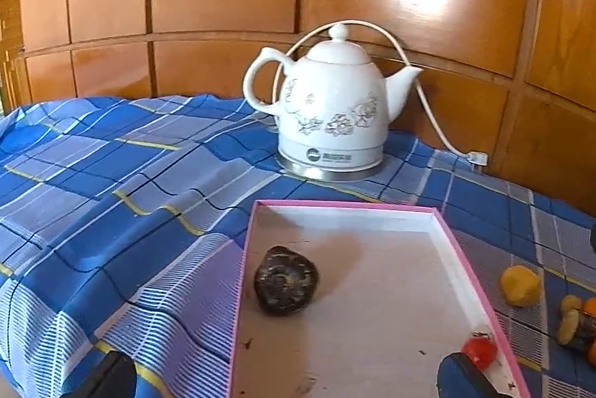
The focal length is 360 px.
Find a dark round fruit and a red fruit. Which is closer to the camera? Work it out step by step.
Dark round fruit: at (287, 279), depth ≈ 26.8 cm
Red fruit: at (480, 351), depth ≈ 22.3 cm
Compare the depths: 22.3 < 26.8
Closer: red fruit
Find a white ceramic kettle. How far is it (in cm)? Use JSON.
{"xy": [336, 105], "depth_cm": 40.7}
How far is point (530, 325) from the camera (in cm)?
27.3
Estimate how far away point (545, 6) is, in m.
0.345
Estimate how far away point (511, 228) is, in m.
0.398
